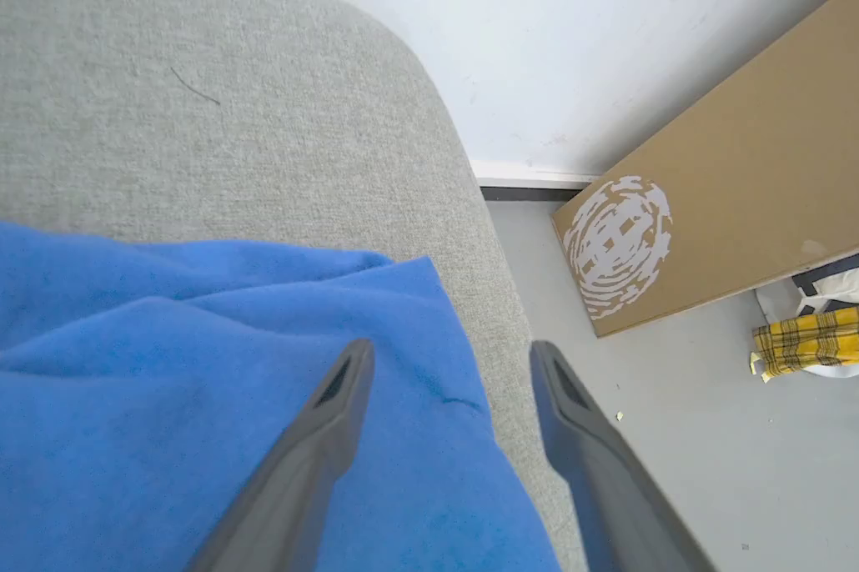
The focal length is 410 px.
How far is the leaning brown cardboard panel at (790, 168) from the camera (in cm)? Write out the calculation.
Real span ≈ 24.7 cm
Opposite edges: (751, 60), (825, 263)
Span in pixels = √((825 - 751)² + (263 - 60)²) = 216 px
Distance from the camera = focal length · real span / span in pixels = 410 · 24.7 / 216 = 46.9 cm
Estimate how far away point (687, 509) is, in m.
0.714
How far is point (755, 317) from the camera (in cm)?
105.1
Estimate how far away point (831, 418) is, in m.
1.067
